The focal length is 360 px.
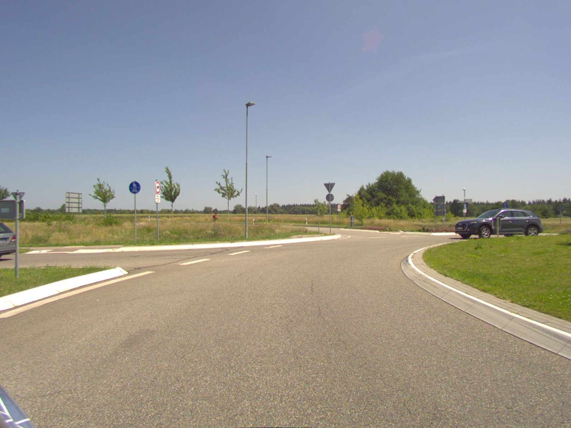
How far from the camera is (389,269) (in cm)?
932

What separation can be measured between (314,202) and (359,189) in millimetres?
10729

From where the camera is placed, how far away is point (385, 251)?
14.1 m

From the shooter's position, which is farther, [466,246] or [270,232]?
[270,232]

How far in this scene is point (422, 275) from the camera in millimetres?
7495

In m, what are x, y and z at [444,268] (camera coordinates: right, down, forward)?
(3.51, 1.16, 7.96)

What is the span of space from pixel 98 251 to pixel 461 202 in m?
41.0

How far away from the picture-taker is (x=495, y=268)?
7.68m

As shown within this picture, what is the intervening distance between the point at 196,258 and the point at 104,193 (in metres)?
45.1

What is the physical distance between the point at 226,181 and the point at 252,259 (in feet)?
85.3

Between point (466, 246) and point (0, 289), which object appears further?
point (466, 246)

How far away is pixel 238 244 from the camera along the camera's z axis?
17.3m

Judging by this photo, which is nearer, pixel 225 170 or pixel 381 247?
pixel 381 247

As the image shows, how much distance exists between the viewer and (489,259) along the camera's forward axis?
903 cm

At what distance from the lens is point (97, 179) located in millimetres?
49123

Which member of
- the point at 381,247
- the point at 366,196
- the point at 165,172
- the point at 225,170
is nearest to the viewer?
the point at 381,247

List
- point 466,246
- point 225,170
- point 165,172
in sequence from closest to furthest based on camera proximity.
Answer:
point 466,246 < point 225,170 < point 165,172

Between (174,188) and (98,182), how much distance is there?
43.2 ft

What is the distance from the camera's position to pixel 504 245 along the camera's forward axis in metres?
11.8

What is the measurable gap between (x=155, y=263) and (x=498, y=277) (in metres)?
9.27

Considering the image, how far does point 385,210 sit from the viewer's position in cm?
7126

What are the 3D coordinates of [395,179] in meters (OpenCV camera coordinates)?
(22.93, -7.05, 74.94)

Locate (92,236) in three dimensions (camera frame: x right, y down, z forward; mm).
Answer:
(-12243, 1400, 22267)
